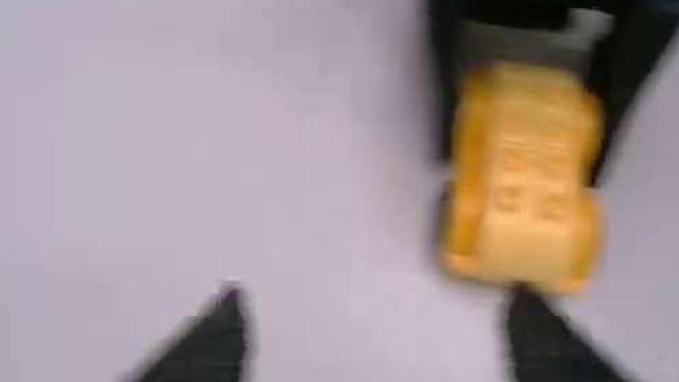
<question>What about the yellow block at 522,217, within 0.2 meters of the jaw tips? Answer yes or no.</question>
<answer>yes</answer>
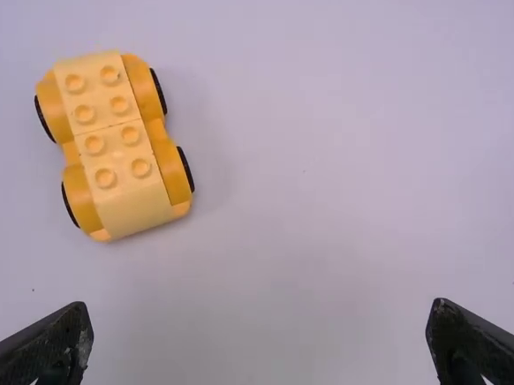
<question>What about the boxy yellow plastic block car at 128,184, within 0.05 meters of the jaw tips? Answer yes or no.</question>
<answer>no</answer>
